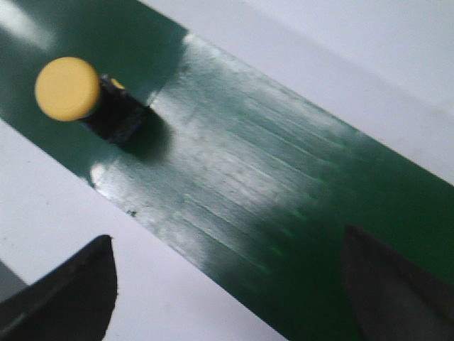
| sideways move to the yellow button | 8.2 centimeters to the left |
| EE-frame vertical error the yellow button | 4.5 centimeters up |
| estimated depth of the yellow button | 17.4 centimeters |
